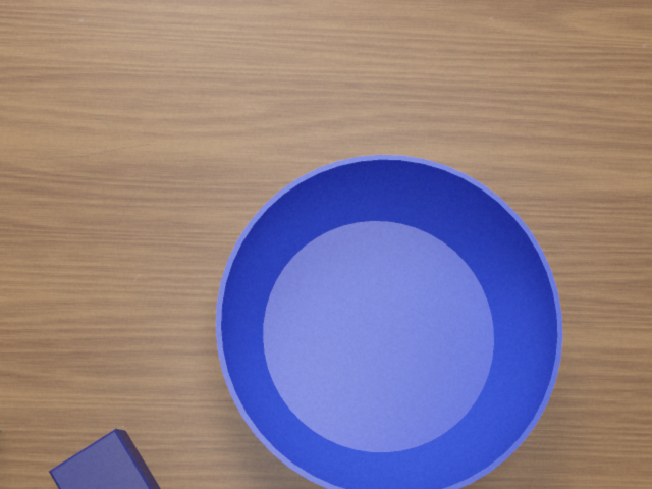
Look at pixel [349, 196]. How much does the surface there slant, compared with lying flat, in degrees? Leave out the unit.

61

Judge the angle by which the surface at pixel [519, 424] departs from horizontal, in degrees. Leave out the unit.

78

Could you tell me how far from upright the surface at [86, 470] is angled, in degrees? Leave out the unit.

90

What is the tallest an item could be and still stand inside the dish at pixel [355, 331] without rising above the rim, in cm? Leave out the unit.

3.4

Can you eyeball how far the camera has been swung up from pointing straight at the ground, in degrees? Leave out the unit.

13

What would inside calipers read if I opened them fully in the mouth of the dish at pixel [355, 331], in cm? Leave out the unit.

12.0

